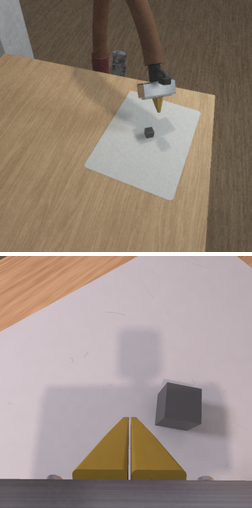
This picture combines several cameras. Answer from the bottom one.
the block at (x=178, y=407) depth value = 17.7 centimetres
the spot at pixel (x=118, y=332) distance to camera = 23.1 centimetres
distance camera to the spot at pixel (x=131, y=371) = 21.6 centimetres
estimated depth of the spot at pixel (x=69, y=307) = 23.5 centimetres
